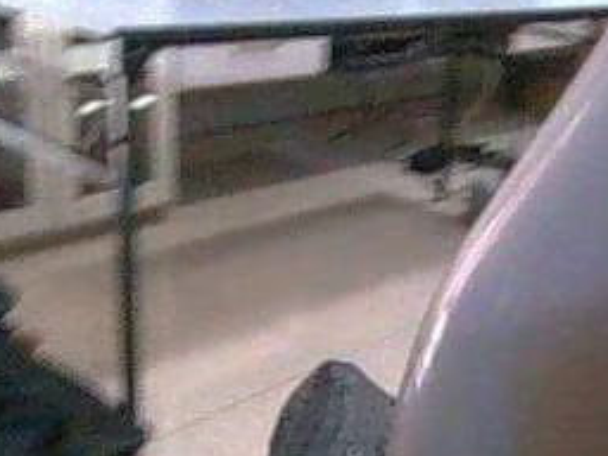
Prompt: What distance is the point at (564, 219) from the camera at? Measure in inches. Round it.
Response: about 2in

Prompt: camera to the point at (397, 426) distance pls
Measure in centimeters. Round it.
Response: about 7cm

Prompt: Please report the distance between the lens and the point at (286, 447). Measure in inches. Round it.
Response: about 3in

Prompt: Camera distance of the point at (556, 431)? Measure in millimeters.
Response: about 58mm

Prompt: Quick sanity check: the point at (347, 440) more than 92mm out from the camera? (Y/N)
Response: N

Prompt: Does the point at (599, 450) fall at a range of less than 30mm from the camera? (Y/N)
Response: N

